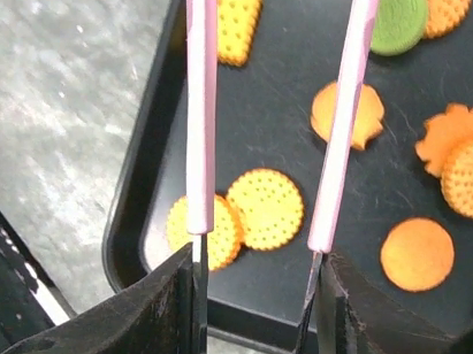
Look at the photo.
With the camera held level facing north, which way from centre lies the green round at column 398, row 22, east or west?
East
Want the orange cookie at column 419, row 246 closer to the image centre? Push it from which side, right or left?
Right
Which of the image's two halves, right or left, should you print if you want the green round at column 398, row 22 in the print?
Right
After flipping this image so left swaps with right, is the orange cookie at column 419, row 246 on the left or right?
Left
